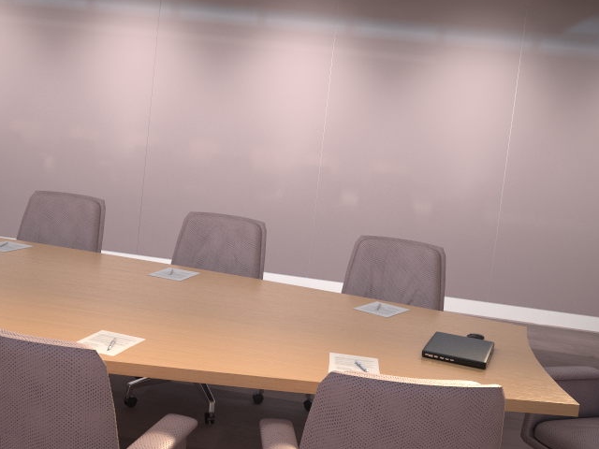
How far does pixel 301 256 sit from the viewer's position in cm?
732

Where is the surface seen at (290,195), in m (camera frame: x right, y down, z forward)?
(-0.08, -0.25, 7.26)

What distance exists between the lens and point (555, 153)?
6.99 m

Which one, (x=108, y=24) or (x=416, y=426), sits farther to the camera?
(x=108, y=24)

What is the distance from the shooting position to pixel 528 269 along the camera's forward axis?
281 inches

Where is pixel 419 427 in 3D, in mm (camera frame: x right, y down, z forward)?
(297, 504, 2104)

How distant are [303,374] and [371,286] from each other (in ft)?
5.85

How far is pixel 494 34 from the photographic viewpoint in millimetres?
6914

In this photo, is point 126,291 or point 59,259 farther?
point 59,259

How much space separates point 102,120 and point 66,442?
5580mm

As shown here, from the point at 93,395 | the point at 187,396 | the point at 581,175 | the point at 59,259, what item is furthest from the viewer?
the point at 581,175

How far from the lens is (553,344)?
21.4 ft

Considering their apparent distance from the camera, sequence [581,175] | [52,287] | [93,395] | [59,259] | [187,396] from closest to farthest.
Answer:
[93,395] → [52,287] → [59,259] → [187,396] → [581,175]

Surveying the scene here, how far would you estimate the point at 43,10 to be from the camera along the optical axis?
728 centimetres

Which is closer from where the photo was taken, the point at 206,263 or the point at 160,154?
the point at 206,263

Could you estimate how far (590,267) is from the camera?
7083 mm

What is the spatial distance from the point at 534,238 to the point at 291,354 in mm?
4680

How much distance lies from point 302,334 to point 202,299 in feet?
1.81

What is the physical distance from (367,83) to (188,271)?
3563 millimetres

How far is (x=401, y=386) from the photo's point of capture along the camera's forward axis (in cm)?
206

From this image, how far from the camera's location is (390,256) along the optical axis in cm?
443

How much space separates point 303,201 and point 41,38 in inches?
109

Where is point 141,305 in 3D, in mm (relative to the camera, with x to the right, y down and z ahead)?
(-625, 320, 3285)
